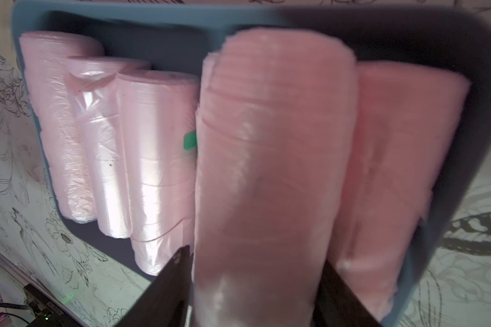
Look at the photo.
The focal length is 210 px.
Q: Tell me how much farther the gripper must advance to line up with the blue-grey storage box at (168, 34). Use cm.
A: ~9.6 cm
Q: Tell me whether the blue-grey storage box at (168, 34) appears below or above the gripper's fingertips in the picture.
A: above
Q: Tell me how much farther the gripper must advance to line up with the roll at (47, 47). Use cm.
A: ~8.0 cm
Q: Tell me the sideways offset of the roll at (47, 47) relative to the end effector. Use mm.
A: left 129 mm
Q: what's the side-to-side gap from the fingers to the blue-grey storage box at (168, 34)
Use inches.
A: left 2.2 in
